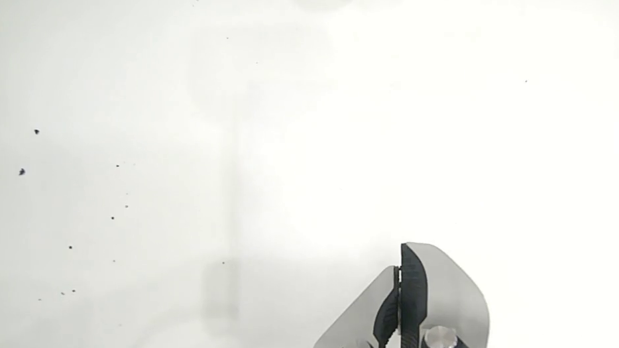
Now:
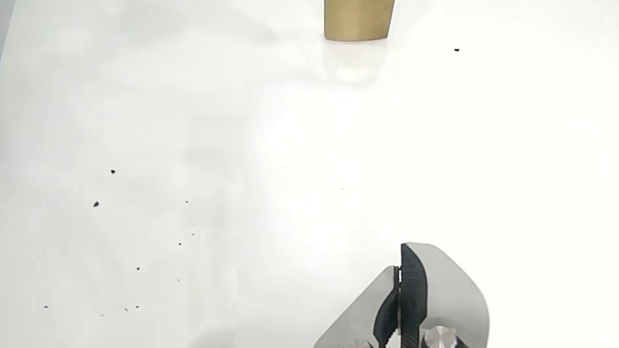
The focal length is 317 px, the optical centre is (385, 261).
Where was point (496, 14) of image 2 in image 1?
out of view
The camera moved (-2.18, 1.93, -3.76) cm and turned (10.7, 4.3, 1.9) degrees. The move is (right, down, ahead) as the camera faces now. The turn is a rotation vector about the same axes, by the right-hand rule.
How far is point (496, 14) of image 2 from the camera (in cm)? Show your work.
Match in image 1: out of view, so can't triangulate
Estimated depth ≈ 25.3 cm
